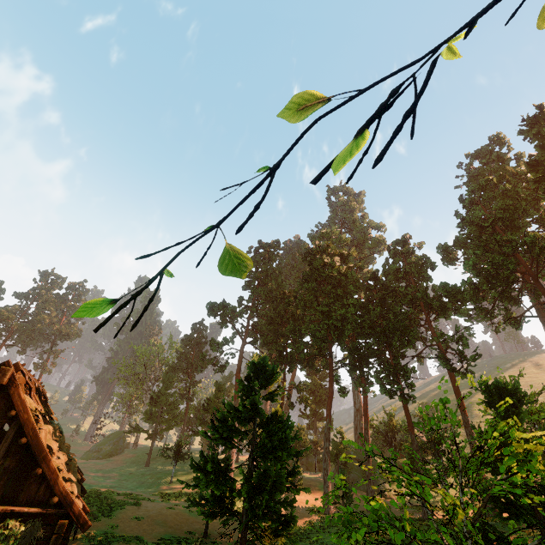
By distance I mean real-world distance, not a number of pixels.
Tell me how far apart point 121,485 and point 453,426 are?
40135 mm

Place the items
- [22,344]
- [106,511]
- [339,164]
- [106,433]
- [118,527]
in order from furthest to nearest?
1. [106,433]
2. [22,344]
3. [106,511]
4. [118,527]
5. [339,164]

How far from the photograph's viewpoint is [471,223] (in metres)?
29.3

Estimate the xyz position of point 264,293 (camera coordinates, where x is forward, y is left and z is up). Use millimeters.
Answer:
(44930, 1247, -3575)

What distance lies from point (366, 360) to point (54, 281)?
7721 centimetres

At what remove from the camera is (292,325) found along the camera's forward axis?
33.0m

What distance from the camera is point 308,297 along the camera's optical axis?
32.6 m

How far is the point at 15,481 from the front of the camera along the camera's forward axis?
9.82 meters

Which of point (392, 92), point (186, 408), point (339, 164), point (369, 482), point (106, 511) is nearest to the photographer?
point (339, 164)

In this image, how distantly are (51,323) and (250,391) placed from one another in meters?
76.8

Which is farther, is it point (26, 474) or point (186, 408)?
point (186, 408)

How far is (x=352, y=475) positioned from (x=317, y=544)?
1739cm

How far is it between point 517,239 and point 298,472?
1155 inches

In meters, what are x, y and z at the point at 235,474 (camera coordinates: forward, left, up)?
(35.31, 4.74, -26.03)

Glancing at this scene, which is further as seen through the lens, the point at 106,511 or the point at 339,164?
the point at 106,511

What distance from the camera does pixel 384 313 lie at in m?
34.0

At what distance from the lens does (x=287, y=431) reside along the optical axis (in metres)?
10.2

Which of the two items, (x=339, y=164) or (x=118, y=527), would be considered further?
(x=118, y=527)

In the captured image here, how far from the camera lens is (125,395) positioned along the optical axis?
61.5m

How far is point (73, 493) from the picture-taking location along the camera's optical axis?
11.3 metres

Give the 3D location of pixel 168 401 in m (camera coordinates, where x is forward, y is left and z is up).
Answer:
(49.09, 18.56, -23.10)

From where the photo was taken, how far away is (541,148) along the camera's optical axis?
2546 cm

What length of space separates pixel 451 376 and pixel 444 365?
12.6 ft
